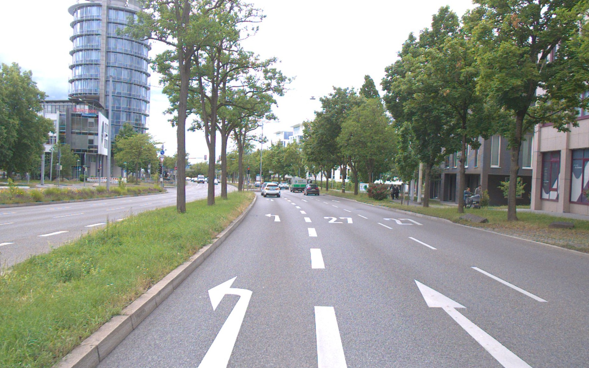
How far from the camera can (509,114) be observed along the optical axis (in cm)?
2608

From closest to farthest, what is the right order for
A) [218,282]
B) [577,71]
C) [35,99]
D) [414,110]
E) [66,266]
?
[66,266] < [218,282] < [577,71] < [414,110] < [35,99]

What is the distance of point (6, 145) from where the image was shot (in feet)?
197

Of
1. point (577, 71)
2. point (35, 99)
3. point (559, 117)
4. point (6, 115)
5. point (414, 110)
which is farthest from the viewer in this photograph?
point (35, 99)

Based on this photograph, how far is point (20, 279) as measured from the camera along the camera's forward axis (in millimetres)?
6142

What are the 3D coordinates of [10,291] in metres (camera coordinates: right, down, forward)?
(-3.14, 1.12, 5.76)

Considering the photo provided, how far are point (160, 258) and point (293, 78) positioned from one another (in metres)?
30.3

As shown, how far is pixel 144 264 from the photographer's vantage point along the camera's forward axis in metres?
7.23

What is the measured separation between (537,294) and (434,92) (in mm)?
20046

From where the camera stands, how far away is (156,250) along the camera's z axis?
340 inches

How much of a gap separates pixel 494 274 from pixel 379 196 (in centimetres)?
3859

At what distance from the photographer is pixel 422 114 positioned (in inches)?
1220

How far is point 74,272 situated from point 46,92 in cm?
6958

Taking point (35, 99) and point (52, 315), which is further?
point (35, 99)

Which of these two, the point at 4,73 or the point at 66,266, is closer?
the point at 66,266

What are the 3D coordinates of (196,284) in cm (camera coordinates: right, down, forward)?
(-145, 142, 774)

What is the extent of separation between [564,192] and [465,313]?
28200mm

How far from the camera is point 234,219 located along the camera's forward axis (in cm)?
1930

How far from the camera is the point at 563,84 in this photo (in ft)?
60.5

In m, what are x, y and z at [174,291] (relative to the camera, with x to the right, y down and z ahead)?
(-1.63, 1.40, 7.12)

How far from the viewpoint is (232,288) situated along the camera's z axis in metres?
7.55

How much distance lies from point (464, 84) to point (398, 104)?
20.3ft

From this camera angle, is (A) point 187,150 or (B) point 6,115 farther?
(B) point 6,115
